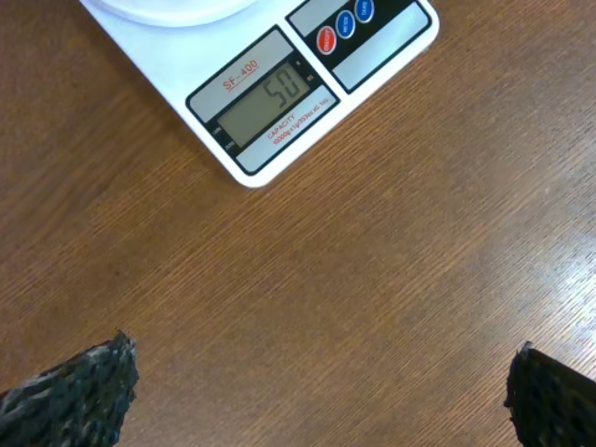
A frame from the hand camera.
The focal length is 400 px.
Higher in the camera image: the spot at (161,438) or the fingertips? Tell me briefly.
In the camera image, the fingertips appear higher than the spot at (161,438).

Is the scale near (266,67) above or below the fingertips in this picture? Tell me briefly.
In the picture, the scale near (266,67) is above the fingertips.

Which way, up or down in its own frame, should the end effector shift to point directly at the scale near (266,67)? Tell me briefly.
Move up.

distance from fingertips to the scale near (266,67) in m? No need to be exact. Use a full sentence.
The Euclidean distance from the gripper fingertips to the scale near (266,67) is 0.18 meters.

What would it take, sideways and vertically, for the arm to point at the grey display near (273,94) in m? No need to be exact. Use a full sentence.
Depth aside, aligning with the grey display near (273,94) needs a move of 0.03 meters left and 0.04 meters up.

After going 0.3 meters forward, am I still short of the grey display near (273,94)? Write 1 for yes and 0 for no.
0

